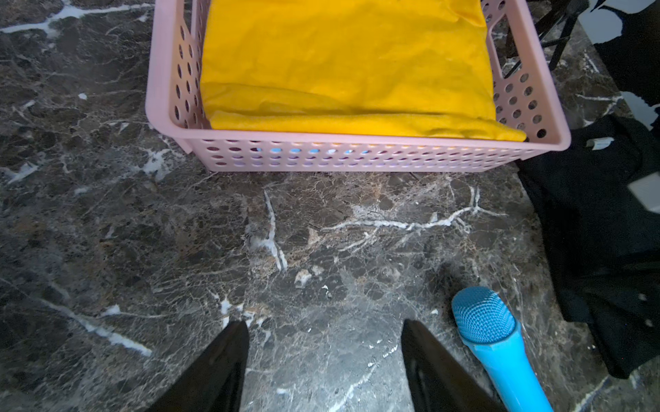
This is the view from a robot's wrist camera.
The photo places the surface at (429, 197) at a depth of 261 millimetres.
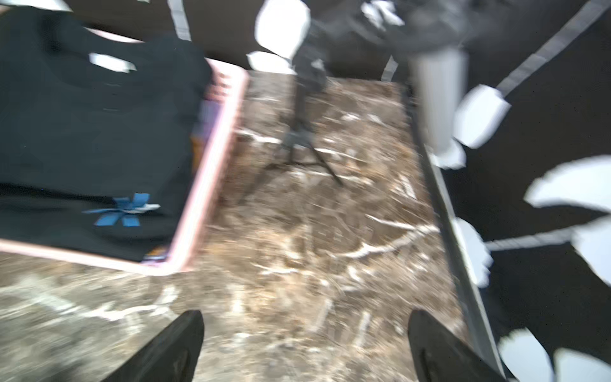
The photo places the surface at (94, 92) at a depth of 256 millimetres.
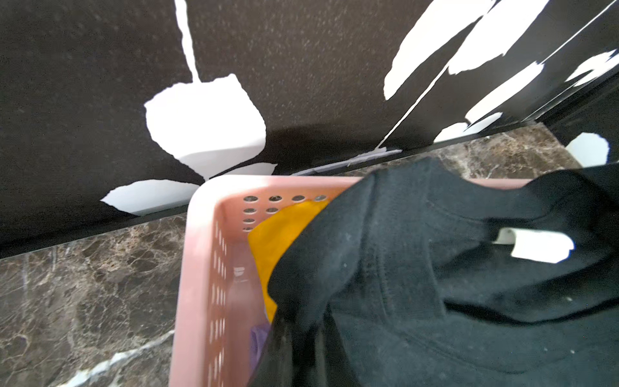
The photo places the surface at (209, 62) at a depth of 110 millimetres.
